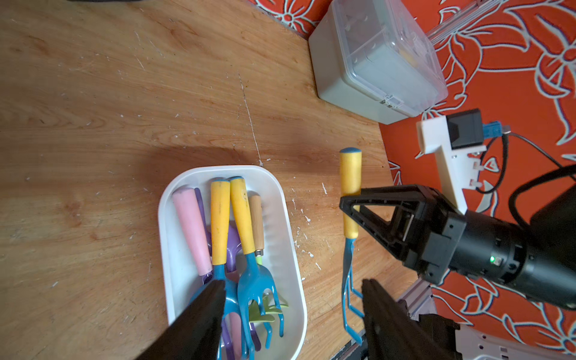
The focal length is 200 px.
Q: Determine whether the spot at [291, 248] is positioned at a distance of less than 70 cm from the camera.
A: yep
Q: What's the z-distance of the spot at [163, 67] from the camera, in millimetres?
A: Approximately 308 mm.
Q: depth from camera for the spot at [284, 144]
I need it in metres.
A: Somewhere near 0.430 m.
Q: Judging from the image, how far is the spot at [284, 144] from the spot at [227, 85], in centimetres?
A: Close to 15.1 cm.
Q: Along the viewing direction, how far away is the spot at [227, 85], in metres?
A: Around 0.375 m.
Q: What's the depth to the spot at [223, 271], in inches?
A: The camera is 10.1 in from the spot at [223, 271].
